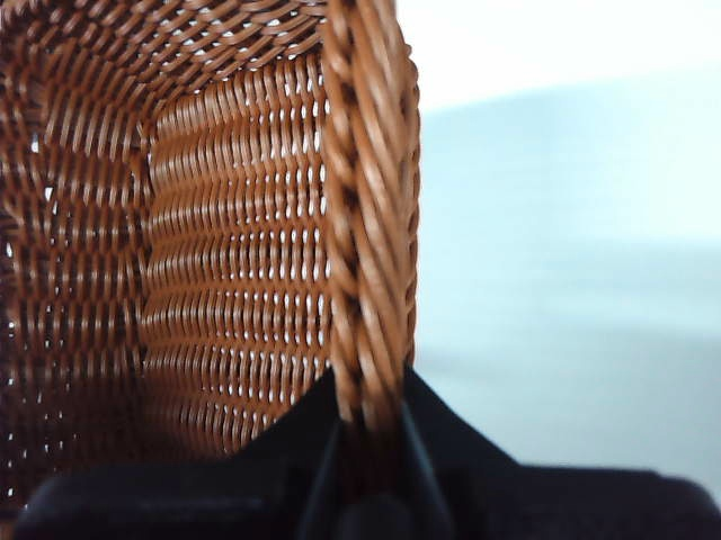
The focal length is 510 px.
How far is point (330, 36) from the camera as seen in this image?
0.331ft

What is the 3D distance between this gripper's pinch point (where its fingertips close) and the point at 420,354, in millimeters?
182

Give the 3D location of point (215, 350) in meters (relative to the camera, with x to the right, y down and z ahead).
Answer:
(-0.063, 0.034, 0.208)

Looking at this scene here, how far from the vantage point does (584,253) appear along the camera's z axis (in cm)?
27.8

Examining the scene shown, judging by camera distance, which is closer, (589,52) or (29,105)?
(29,105)

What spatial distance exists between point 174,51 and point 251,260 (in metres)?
0.09

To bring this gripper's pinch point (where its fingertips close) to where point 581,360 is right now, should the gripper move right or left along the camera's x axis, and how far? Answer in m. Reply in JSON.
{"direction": "right", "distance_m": 0.107}

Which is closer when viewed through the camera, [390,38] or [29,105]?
[390,38]

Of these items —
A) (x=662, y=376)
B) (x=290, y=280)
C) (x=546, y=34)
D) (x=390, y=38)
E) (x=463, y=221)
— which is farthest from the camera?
(x=546, y=34)

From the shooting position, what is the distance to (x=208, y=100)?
0.22m

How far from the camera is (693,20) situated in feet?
0.97

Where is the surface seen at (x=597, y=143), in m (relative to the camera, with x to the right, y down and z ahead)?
(0.133, -0.073, 0.297)

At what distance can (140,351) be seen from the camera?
238 mm

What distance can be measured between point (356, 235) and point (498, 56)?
0.31m

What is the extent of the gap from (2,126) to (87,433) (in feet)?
0.44

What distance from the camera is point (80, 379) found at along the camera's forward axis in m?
0.22

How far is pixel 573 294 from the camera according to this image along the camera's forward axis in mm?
273

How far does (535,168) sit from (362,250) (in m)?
0.24

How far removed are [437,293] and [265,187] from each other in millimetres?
147

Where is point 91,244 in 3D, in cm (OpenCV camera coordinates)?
(-12.3, -1.1, 22.6)

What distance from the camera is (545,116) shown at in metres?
0.32

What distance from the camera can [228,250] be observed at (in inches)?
8.22

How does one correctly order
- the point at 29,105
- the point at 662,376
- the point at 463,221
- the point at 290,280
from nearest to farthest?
the point at 290,280
the point at 29,105
the point at 662,376
the point at 463,221

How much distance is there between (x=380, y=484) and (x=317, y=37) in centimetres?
14.9

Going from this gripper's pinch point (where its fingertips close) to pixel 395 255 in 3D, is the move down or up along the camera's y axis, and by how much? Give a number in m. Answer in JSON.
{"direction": "up", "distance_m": 0.032}

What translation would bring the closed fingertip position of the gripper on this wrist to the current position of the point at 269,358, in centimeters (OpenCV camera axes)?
(-3.8, 0.4, 6.6)
